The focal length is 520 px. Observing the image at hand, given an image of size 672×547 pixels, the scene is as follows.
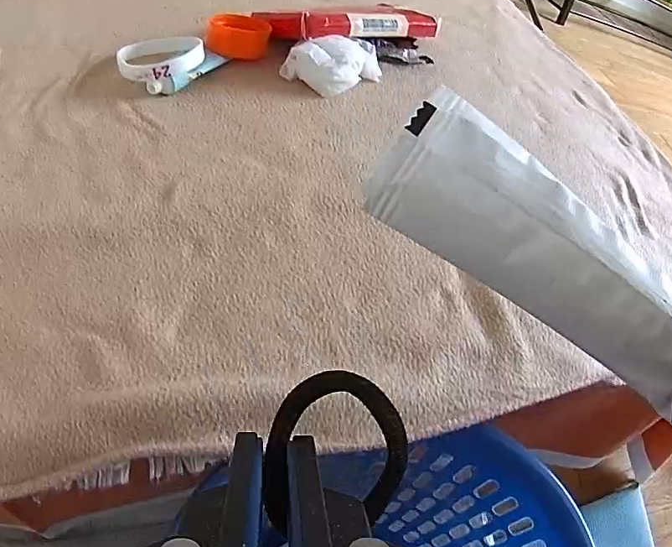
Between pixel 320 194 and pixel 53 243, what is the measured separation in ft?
0.467

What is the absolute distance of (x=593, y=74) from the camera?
1391mm

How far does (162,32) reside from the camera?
369mm

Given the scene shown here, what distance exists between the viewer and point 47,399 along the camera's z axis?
0.180 meters

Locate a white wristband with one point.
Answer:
[157,56]

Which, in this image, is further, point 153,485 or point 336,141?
point 336,141

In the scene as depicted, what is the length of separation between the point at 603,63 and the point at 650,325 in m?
1.781

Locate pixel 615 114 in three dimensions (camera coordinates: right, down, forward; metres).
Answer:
(0.304, -0.174, 0.481)

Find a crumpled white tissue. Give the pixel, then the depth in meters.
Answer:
(329, 65), 0.331 meters

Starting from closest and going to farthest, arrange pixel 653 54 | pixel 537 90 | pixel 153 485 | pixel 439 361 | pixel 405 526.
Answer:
pixel 153 485
pixel 439 361
pixel 405 526
pixel 537 90
pixel 653 54

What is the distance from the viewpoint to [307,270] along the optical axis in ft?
0.818

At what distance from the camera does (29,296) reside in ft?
0.675

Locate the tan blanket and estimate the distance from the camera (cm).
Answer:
[143, 226], 24.1 cm

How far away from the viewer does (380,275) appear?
25.8cm

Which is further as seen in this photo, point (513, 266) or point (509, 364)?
point (509, 364)

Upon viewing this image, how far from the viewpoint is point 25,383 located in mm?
182

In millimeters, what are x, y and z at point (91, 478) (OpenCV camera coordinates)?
(-95, 80, 175)

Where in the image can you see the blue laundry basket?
[510,528]

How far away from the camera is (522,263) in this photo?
11.8cm

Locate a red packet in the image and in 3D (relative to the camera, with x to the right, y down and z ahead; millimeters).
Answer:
[352, 22], at (16, -185, 349)

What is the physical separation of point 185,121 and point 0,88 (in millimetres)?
148

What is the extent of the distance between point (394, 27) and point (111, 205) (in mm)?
262

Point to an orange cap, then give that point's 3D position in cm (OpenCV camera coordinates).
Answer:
(238, 35), at (-6.4, -16.8, 33.1)
